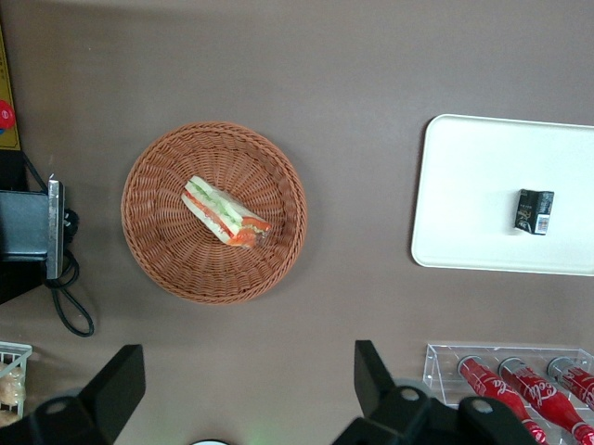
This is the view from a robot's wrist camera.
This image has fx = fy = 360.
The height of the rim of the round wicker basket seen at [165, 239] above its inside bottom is 52mm.
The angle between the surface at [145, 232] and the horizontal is 48 deg.
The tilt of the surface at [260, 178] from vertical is 82 deg.
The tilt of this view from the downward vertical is 8 deg.
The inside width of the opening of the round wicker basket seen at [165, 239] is 275mm.
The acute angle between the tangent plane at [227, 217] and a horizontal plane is 31 deg.
